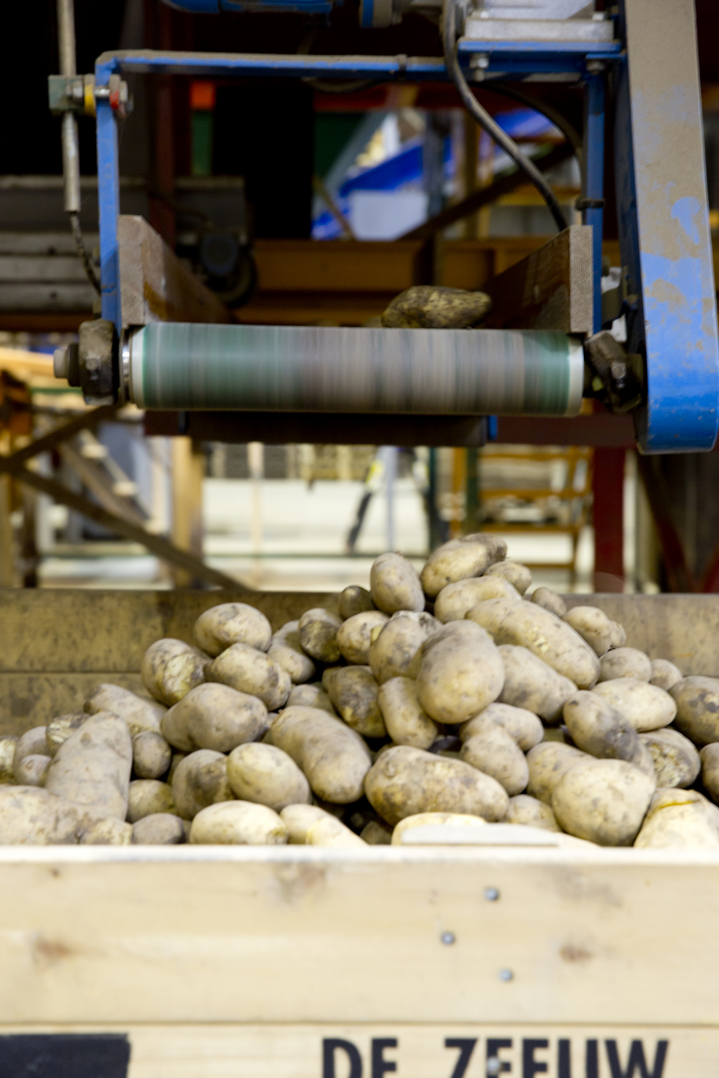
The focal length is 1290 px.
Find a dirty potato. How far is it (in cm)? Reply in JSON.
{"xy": [231, 628], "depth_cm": 129.7}
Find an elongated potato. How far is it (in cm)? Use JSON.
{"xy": [430, 786], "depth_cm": 108.1}
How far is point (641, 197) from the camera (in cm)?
121.7
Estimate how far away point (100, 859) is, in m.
0.901
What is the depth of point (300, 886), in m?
0.906
